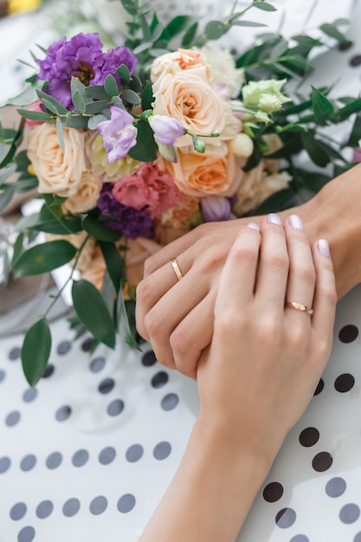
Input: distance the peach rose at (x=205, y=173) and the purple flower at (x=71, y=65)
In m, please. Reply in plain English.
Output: Close to 0.127 metres.
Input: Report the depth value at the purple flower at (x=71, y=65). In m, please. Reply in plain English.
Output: I'd say 0.630 metres.
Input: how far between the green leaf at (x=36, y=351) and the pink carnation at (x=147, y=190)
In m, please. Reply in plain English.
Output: I get 0.165 metres.
